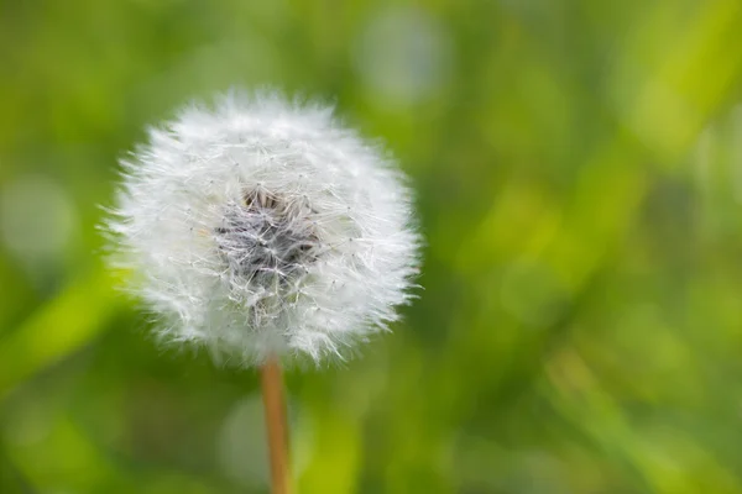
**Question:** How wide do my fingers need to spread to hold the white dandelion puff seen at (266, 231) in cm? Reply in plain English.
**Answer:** 4.4 centimeters wide.

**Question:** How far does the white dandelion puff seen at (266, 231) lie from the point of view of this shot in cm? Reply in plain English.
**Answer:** It's 18.6 centimeters away.

